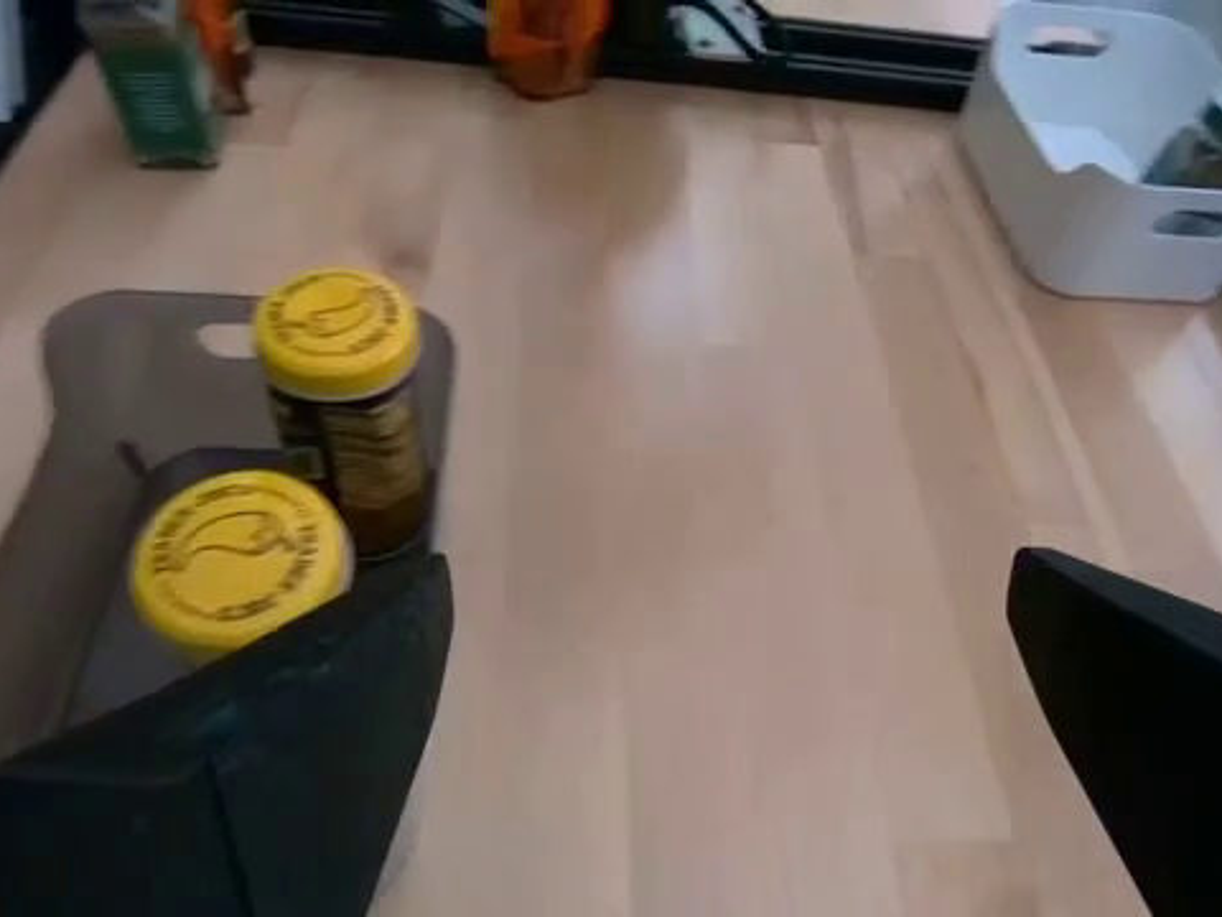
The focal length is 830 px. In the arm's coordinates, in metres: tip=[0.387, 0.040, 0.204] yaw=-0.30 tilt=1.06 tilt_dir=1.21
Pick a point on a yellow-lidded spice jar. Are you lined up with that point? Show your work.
Yellow-lidded spice jar: at (334, 319)
Spot straight below the gripper: (604, 915)
Offset right in the image ≈ -0.096 m
Offset up in the image ≈ 0.134 m
Image right, in the arm's axes = (cos(yaw), sin(yaw)) = (cos(-0.30), sin(-0.30)) = (0.955, -0.296)
Image up, in the arm's axes = (-sin(yaw), cos(yaw)) = (0.296, 0.955)
Move = offset right × image right + offset up × image up = -0.096 × (0.955, -0.296) + 0.134 × (0.296, 0.955) = (-0.052, 0.156) m
Target = tip + move = (0.387, 0.040) + (-0.052, 0.156) = (0.335, 0.196) m
Length of the move = √((-0.052)² + 0.156²) = 0.164 m
Lined up (within 0.02 m)? 0.164 ≥ 0.02, so no
